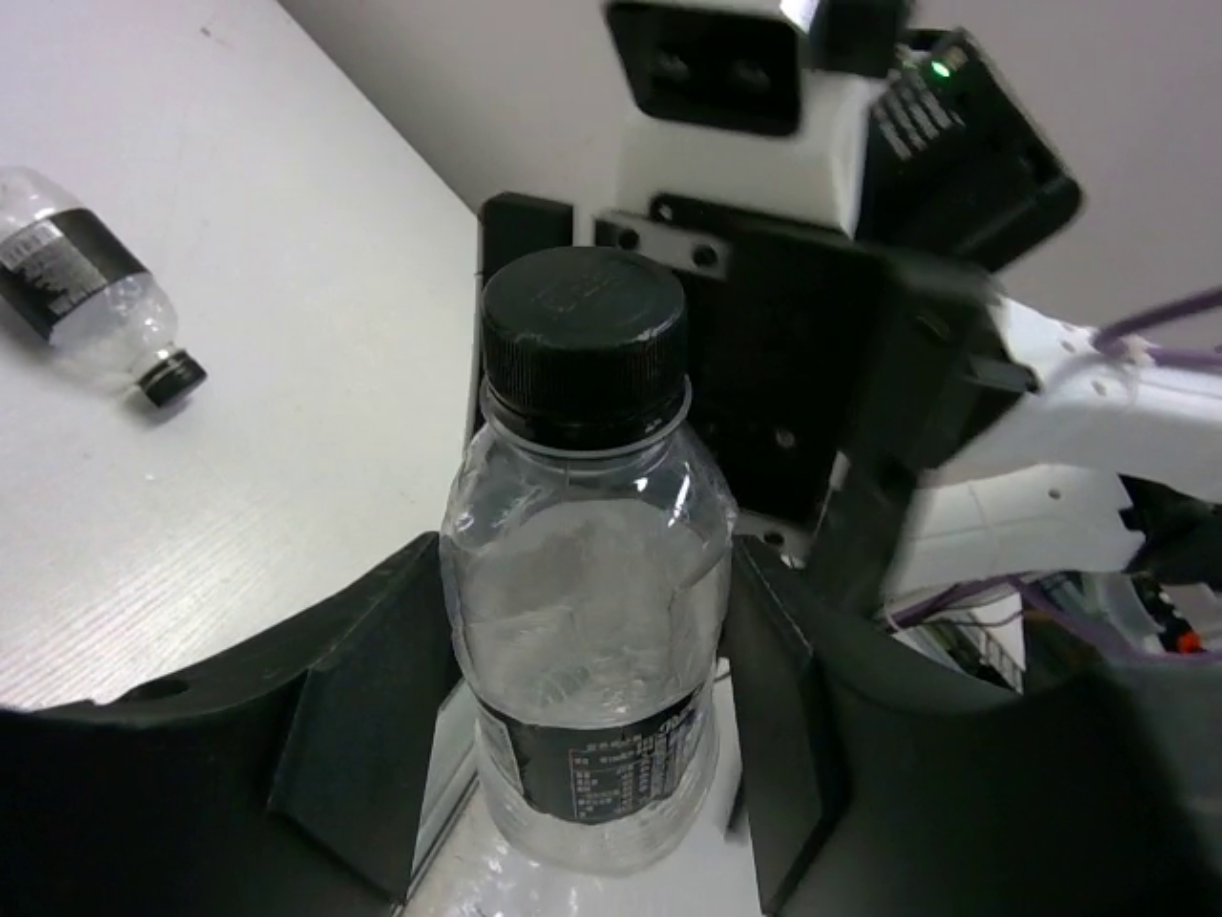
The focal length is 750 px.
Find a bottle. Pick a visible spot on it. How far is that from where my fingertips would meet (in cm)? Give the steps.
Where the fingertips would meet: at (586, 551), depth ≈ 14.9 cm
Bottle: at (592, 511), depth ≈ 11.5 cm
Ahead = object depth − fingertip depth = 11.5 − 14.9 = -3.4 cm
Right of the fingertips ≈ 0.2 cm
Down from the fingertips ≈ -1.0 cm
Total distance = √(ahead² + right² + down²) = √((-3.4)² + 0.2² + (-1.0)²) = 3.5 cm
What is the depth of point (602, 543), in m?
0.116
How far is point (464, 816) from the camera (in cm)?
41.9
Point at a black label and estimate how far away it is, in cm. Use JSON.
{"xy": [65, 256], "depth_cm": 36.6}
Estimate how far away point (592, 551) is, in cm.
11.6
